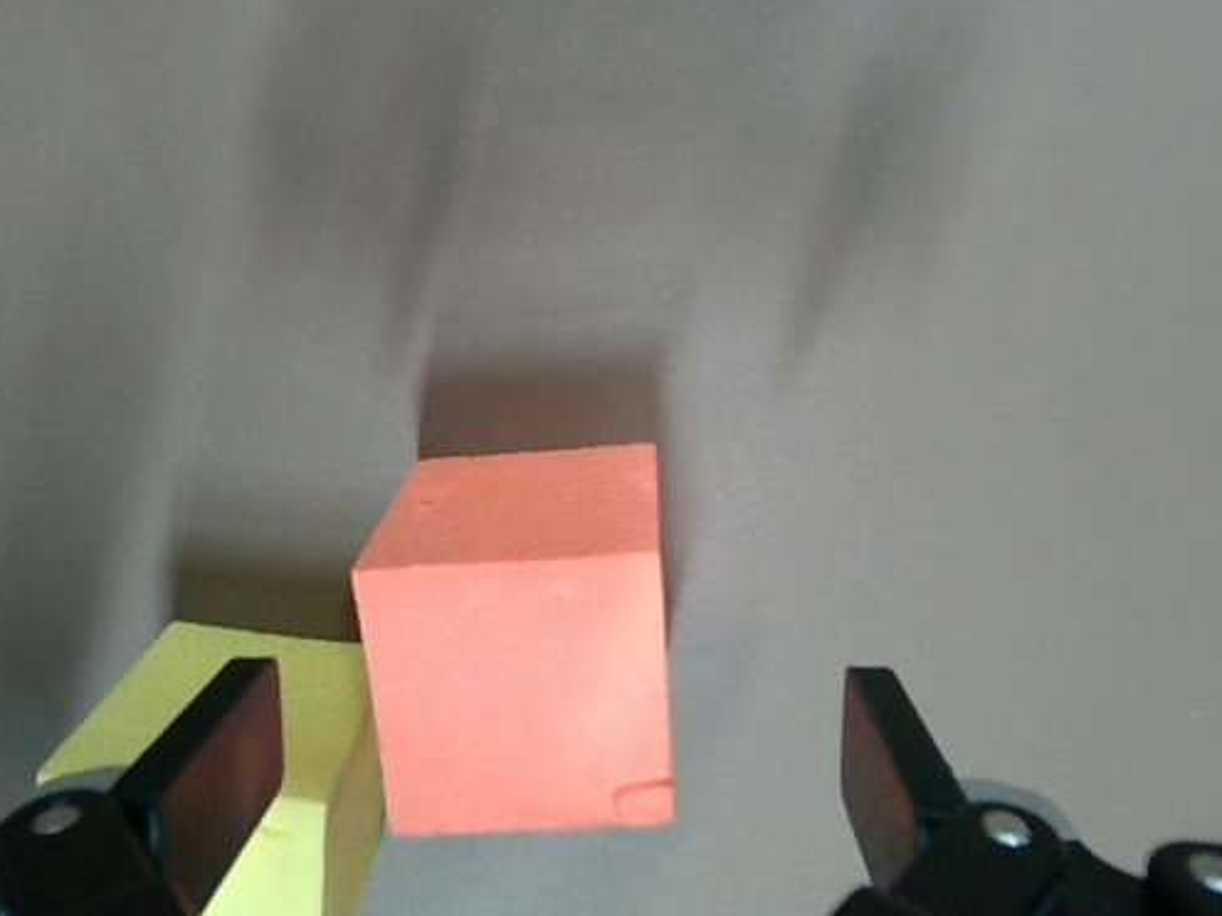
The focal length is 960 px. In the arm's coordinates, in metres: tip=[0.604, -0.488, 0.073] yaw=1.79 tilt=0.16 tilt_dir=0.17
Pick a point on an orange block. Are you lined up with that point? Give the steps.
Orange block: pixel (517, 670)
Spot straight below the gripper: (570, 662)
Gap right in the picture: about -0.009 m
Gap up in the picture: about -0.001 m
Picture right, in the arm's axes = (cos(yaw), sin(yaw)) = (cos(1.79), sin(1.79)) = (-0.217, 0.976)
Picture up, in the arm's axes = (-sin(yaw), cos(yaw)) = (-0.976, -0.217)
Move = gap right * picture right + gap up * picture up = -0.009 * (-0.217, 0.976) + (-0.001) * (-0.976, -0.217) = (0.003, -0.009) m
Goal = tip + move = (0.604, -0.488) + (0.003, -0.009) = (0.607, -0.497) m
Distance to move = sqrt(0.003^2 + (-0.009)^2) = 0.009 m
Lined up (within 0.02 m)? 0.009 < 0.02, so yes
